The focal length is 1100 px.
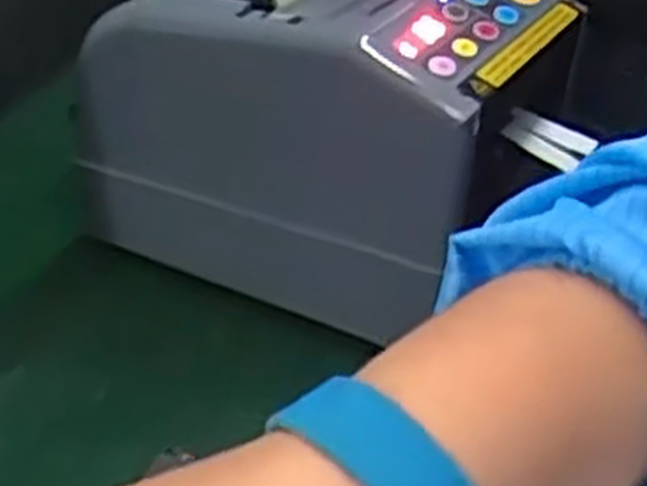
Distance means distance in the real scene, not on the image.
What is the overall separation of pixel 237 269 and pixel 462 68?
0.456 ft

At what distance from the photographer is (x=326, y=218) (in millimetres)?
422

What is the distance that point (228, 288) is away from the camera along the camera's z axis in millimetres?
475

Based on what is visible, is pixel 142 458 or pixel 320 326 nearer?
pixel 142 458

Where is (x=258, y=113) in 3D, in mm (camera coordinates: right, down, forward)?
(-24, -49, 415)

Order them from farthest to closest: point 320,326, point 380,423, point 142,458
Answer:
point 320,326
point 142,458
point 380,423

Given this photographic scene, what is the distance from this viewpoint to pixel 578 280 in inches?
10.65

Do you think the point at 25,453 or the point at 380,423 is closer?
the point at 380,423

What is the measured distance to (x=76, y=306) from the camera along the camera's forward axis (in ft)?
1.58

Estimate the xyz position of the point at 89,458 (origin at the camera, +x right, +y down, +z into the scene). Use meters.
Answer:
(-0.085, 0.079, 0.412)

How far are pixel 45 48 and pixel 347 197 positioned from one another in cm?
63.9

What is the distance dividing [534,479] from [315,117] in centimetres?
18.9

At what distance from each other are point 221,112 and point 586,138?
14.0 cm

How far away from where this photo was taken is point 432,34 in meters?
0.39

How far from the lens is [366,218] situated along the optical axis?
409 mm

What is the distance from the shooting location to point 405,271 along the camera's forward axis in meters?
0.41

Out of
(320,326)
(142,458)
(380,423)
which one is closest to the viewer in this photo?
(380,423)

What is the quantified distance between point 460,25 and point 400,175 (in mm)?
61

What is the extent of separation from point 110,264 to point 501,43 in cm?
20.7

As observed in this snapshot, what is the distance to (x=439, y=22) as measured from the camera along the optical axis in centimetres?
39.5

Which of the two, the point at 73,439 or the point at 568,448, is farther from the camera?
the point at 73,439

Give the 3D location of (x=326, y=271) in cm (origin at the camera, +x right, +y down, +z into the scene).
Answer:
(0.1, 1.1, 43.5)

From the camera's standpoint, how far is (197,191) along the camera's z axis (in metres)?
0.46
